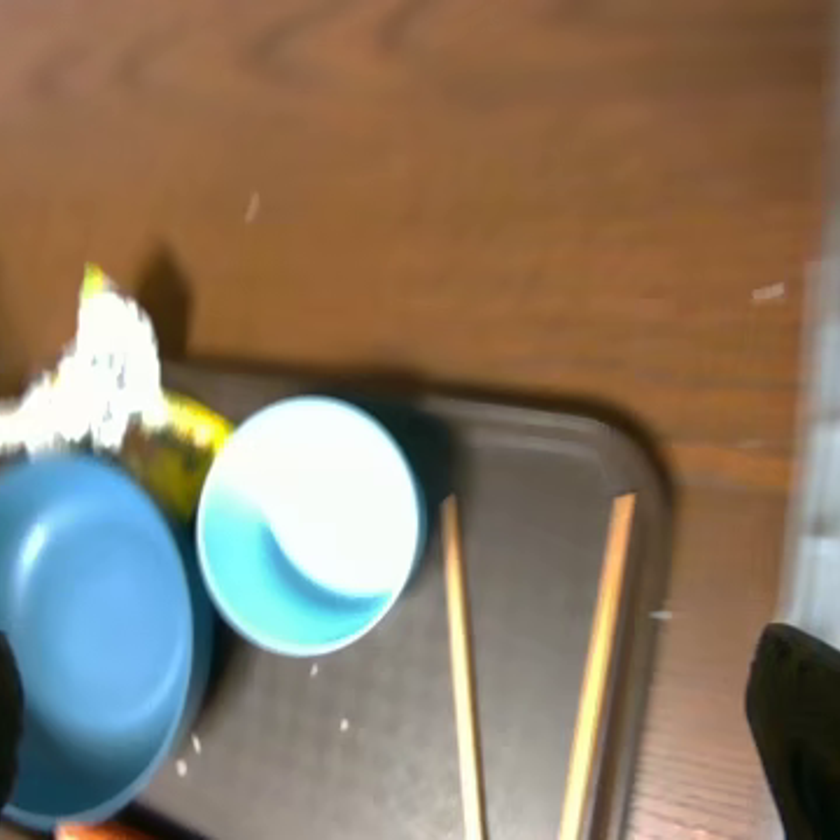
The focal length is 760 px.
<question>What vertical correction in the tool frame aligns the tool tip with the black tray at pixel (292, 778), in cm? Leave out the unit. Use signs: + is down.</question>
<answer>27.3</answer>
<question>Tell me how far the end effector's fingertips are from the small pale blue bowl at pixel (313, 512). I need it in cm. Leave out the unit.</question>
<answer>32.1</answer>
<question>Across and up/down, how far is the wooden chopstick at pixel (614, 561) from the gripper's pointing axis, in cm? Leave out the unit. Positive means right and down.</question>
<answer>(11.4, 13.6)</answer>
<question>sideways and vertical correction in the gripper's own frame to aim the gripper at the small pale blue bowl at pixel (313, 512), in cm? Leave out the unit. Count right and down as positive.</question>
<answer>(-3.1, 14.8)</answer>
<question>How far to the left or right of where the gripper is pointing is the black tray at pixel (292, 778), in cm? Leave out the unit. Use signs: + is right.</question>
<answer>-4.1</answer>
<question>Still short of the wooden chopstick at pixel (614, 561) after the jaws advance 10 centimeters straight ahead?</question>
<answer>yep</answer>
